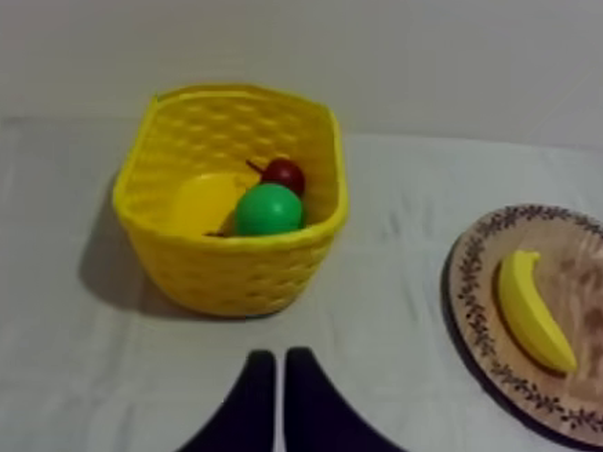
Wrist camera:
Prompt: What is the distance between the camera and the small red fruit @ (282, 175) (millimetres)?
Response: 554 mm

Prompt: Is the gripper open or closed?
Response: The gripper looks closed or very nearly closed, with only a thin gap between its fingers.

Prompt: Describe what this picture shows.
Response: A dark gripper points at a white-covered surface with a yellow basket holding a green ball-like object and a dark red fruit-like one, and a patterned round plate with a yellow banana on the right.

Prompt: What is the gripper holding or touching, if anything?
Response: The gripper doesn't appear to be holding or touching any object.

